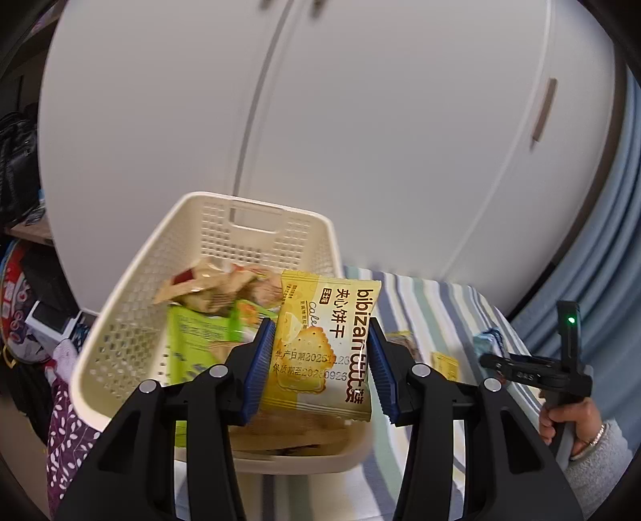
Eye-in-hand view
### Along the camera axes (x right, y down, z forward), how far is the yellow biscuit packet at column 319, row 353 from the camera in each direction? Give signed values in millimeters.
(1, 38, 99)

